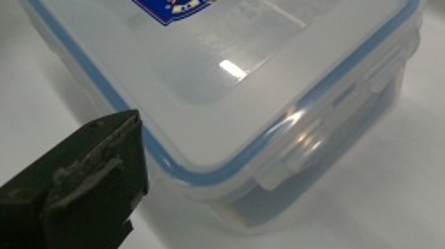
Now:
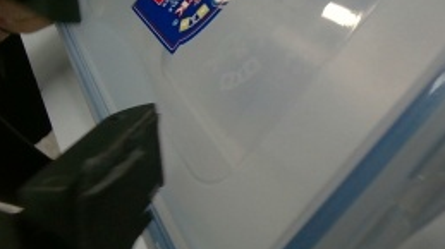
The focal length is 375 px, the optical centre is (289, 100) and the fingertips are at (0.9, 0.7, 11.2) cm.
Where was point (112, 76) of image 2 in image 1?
[92, 40]
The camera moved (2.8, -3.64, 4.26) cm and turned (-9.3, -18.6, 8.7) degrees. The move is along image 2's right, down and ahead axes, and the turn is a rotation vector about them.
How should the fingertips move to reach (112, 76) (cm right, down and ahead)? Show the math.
In image 1: (92, 40)
Lens distortion: small
Corrected for the turn = (92, 40) rotated by (9.3, 18.6, -8.7) degrees = (215, 5)
Shift in x = 215 - 112 = 103 px
Pixels from centre = 215 - 289 = -74 px
Depth = (focal length · move right - pixels from centre · move ahead) / shift = (375 · 2.8 - (-74) · 4.26) / 103 = (1050 - (-315.24)) / 103 = 1365.24 / 103 = 13.3 cm
Right of the camera = (x - centre x) · depth / focal length = (112 - 289) · 13.3 / 375 = -6.3 cm
Down from the camera = (y - centre y) · depth / focal length = (76 - 100) · 13.3 / 375 = -0.9 cm
Offset = (right, down, depth) - fingertips = (-6.3, -0.9, 13.3) - (0.9, 0.7, 11.2) = (-7.2, -1.6, 2.1) cm
Would the fingertips close on that exact spot? no
